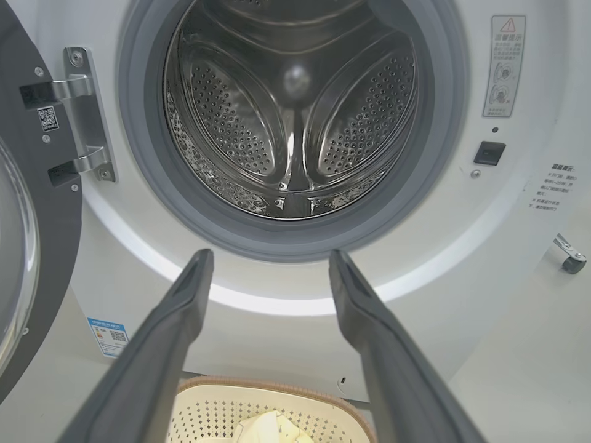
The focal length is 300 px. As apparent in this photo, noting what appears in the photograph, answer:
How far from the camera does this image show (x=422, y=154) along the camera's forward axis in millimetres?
282

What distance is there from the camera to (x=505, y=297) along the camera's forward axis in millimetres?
349

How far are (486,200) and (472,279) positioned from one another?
0.292 ft

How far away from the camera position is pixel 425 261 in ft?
1.142

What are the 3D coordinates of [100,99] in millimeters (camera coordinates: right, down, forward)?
(-184, -115, 269)

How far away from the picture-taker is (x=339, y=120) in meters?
0.302

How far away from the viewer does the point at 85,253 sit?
0.367 m

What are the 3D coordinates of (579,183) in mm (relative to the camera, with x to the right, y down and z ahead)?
(243, -33, 271)

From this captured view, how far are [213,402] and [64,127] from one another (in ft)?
1.232

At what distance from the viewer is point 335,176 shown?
0.334m

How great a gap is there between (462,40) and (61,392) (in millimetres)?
708

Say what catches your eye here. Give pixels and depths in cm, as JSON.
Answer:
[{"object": "perforated steel drum", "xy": [296, 111], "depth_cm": 30.5}, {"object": "grey gasket", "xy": [148, 171], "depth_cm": 30.8}]

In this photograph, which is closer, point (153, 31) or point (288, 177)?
point (153, 31)

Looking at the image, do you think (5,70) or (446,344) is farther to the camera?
(446,344)

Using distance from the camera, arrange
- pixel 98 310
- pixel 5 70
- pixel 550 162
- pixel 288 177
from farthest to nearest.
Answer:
pixel 98 310 > pixel 288 177 > pixel 550 162 > pixel 5 70

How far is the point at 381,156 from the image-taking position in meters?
0.307

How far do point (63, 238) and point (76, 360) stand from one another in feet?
1.273

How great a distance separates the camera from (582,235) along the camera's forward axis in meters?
1.113
